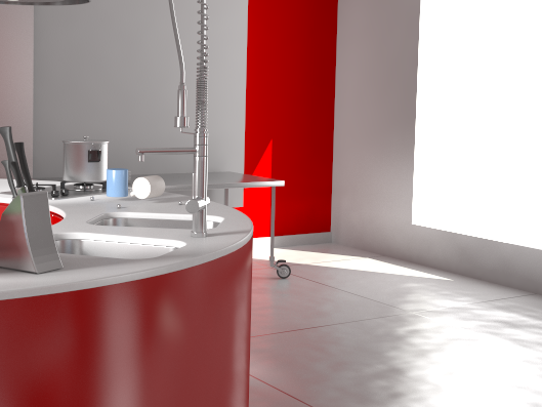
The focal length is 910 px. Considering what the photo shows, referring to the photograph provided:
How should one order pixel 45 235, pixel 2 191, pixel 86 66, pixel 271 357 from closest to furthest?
pixel 45 235 → pixel 2 191 → pixel 271 357 → pixel 86 66

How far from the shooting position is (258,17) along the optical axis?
23.7 ft

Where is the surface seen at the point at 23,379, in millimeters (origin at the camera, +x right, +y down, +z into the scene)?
(-528, 375, 1938)

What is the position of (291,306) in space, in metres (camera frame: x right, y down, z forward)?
(0.12, 0.62, 5.56)

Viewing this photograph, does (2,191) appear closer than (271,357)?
Yes

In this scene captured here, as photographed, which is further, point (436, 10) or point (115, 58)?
point (436, 10)

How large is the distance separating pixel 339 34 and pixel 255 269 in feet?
7.44

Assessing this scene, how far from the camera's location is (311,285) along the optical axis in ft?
20.2

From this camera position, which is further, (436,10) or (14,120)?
(436,10)

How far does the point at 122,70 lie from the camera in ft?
20.7

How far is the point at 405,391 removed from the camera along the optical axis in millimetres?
4067

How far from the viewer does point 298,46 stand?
7483 millimetres

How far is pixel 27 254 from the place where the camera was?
206cm

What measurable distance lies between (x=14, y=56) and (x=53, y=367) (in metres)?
4.19

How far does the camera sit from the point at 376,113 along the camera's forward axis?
7329mm

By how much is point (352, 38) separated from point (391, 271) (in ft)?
6.68

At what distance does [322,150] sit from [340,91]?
519 millimetres

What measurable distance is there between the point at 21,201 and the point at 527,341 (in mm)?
3544

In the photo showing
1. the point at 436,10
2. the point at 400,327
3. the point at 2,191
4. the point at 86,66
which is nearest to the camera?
the point at 2,191

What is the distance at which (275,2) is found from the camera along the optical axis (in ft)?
23.9

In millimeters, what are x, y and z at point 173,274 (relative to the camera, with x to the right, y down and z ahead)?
(-239, 172, 2229)

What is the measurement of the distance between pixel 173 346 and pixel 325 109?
5.62 meters

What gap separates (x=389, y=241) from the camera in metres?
7.28
